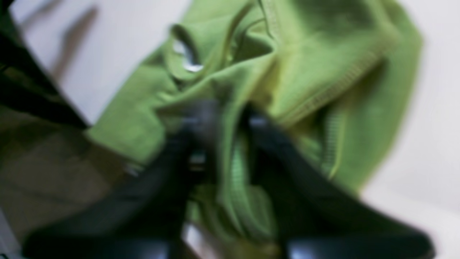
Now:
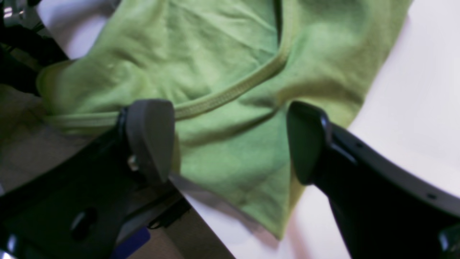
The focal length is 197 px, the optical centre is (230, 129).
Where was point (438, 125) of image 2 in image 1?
[408, 168]
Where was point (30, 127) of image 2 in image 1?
[25, 145]
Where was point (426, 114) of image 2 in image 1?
[396, 158]
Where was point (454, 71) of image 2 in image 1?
[419, 120]
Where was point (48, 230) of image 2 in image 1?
on the gripper
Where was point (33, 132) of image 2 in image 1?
[28, 149]
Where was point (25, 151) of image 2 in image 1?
[19, 169]
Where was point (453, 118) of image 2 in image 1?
[421, 162]
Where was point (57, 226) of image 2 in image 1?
on the gripper
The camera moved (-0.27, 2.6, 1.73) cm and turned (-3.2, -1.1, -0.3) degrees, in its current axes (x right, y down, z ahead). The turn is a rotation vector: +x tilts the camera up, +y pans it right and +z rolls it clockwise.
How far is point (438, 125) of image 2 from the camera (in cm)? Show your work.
Match in image 1: (408, 168)
Lens distortion: too large to triangulate
Depth by eye ≈ 13.6 cm
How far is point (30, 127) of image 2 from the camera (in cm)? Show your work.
Match in image 1: (25, 145)
Lens distortion: small
Without the rotation = (25, 145) rotated by (3.2, 1.1, 0.3) degrees = (33, 133)
Disparity in y = 133 - 127 = 6 px, too small to triangulate
Depth by eye ≈ 94.7 cm
